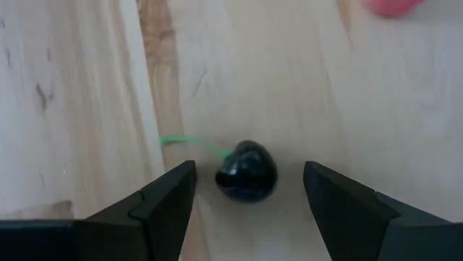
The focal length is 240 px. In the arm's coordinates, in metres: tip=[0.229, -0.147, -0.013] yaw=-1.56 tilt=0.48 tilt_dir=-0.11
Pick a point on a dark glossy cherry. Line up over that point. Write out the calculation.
Dark glossy cherry: at (247, 175)
Where the gripper would land: (255, 173)
Error right in the image ~ -0.005 m
Error up in the image ~ 0.000 m
Image right, in the arm's axes = (cos(yaw), sin(yaw)) = (cos(-1.56), sin(-1.56)) = (0.011, -1.000)
Image up, in the arm's axes = (-sin(yaw), cos(yaw)) = (1.000, 0.011)
Move = error right * image right + error up * image up = -0.005 * (0.011, -1.000) + 0.000 * (1.000, 0.011) = (0.000, 0.005) m
Target = tip + move = (0.229, -0.147) + (0.000, 0.005) = (0.229, -0.142) m
Length of the move = sqrt(0.000**2 + 0.005**2) = 0.005 m
Lined up to begin with (within 0.02 m)? 0.005 < 0.02, so yes
